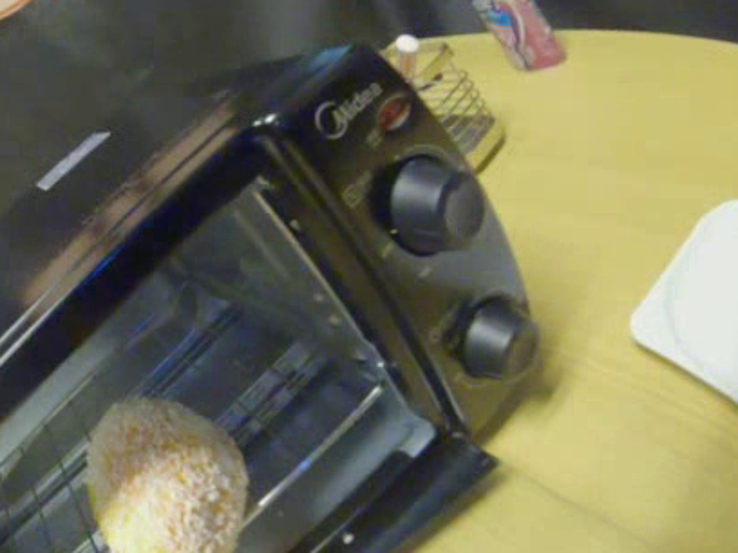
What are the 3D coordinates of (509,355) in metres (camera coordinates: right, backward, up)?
(0.058, -0.236, -0.032)

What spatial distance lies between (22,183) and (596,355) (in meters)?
0.565

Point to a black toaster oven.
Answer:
(205, 335)

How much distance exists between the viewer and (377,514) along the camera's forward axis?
0.230 metres

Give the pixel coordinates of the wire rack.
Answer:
(84, 543)

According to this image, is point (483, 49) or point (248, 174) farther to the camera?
point (483, 49)

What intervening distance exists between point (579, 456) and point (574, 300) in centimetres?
10.6

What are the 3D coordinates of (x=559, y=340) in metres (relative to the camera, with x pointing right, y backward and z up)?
(0.106, -0.310, -0.032)

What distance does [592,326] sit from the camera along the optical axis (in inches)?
12.17

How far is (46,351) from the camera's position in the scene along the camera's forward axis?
0.136 meters

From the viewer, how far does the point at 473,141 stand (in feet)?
1.492

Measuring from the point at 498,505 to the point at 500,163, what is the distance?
0.994 ft

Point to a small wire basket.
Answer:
[454,102]

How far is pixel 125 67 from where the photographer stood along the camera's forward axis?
593mm

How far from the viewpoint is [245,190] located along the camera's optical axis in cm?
16.9

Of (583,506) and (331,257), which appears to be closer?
(331,257)

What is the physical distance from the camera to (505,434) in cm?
28.0

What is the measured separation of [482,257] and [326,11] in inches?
25.58

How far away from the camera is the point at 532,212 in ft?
1.313

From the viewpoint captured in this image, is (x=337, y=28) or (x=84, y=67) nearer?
(x=84, y=67)
